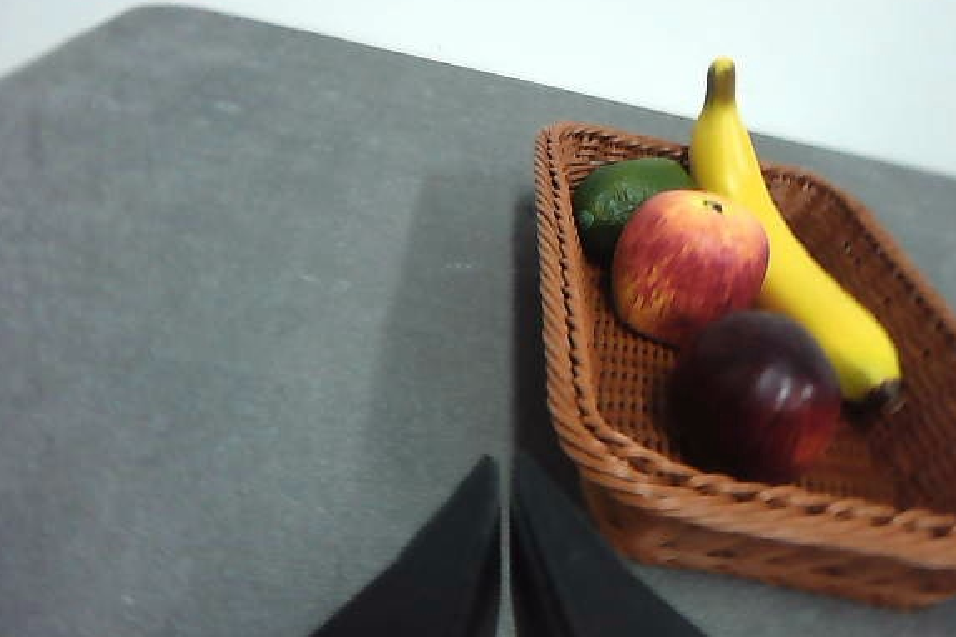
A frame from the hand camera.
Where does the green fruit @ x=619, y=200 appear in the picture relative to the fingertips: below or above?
Above
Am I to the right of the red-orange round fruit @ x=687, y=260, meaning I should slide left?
No
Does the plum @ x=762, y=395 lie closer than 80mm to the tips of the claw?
No
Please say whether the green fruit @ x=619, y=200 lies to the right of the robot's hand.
Yes
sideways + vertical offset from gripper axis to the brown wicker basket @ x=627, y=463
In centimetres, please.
3cm to the right; 5cm down
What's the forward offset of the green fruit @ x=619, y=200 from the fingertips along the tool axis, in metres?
0.28m
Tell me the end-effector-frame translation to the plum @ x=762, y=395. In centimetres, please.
9cm to the right; 6cm down; 13cm forward
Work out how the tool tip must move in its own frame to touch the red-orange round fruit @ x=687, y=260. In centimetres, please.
8cm to the right; 3cm down; 21cm forward
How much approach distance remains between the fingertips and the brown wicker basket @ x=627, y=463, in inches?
3in
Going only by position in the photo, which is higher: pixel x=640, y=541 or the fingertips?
The fingertips
